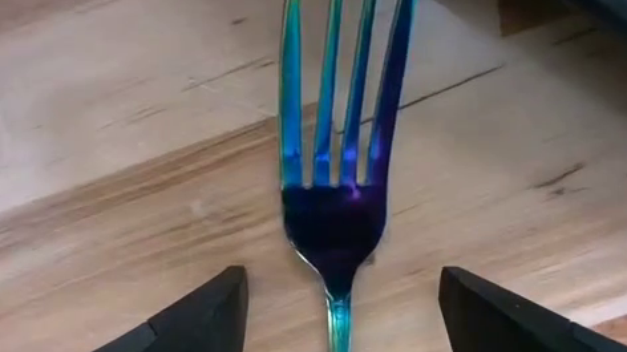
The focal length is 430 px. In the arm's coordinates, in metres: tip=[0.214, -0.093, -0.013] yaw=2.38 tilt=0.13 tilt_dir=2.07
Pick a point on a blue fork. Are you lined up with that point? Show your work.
Blue fork: pixel (336, 219)
Going straight down, the gripper lands at: (350, 287)
Offset right in the picture ≈ -0.006 m
Offset up in the picture ≈ 0.022 m
Picture right, in the arm's axes = (cos(yaw), sin(yaw)) = (cos(2.38), sin(2.38)) = (-0.724, 0.690)
Picture up, in the arm's axes = (-sin(yaw), cos(yaw)) = (-0.690, -0.724)
Move = offset right * picture right + offset up * picture up = -0.006 * (-0.724, 0.690) + 0.022 * (-0.690, -0.724) = (-0.011, -0.020) m
Goal = tip + move = (0.214, -0.093) + (-0.011, -0.020) = (0.203, -0.113) m
Distance to move = sqrt((-0.011)^2 + (-0.020)^2) = 0.023 m
Lined up (within 0.02 m)? 0.023 >= 0.02, so no
